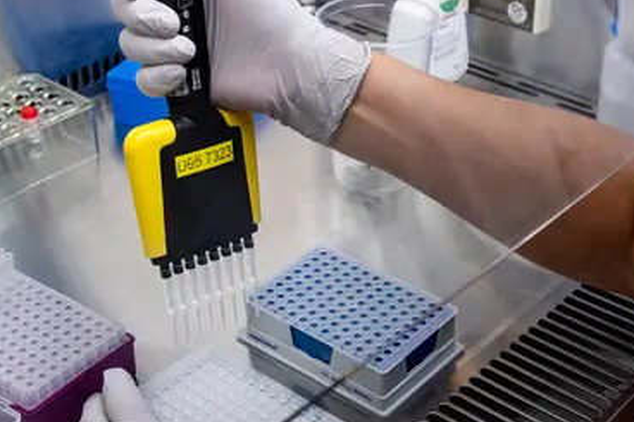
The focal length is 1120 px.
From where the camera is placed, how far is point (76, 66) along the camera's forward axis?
1.34 m

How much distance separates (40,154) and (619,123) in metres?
0.61

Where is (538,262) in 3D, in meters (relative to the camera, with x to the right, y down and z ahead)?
(0.21, 0.05, 1.06)

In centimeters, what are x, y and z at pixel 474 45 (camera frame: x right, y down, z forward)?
(19, -20, 132)

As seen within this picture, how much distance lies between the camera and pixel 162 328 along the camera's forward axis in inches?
37.5

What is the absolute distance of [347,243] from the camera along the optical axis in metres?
1.03

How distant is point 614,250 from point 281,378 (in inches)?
14.0

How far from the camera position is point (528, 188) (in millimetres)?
1028

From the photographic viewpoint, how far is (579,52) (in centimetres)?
123

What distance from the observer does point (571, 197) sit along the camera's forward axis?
1.03 m

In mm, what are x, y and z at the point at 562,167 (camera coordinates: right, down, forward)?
(228, -40, 1035)

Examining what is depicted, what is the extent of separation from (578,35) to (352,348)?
53 centimetres

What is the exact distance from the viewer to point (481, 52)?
1.32 m

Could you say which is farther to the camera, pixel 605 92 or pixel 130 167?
pixel 605 92

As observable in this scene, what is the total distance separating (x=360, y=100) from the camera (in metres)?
1.10

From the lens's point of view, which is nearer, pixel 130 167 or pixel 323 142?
pixel 130 167

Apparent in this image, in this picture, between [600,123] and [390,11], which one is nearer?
[600,123]

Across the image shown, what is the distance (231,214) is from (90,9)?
49cm

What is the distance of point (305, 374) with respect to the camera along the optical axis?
89cm

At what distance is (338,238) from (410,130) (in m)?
0.14

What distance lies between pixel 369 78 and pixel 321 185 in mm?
116
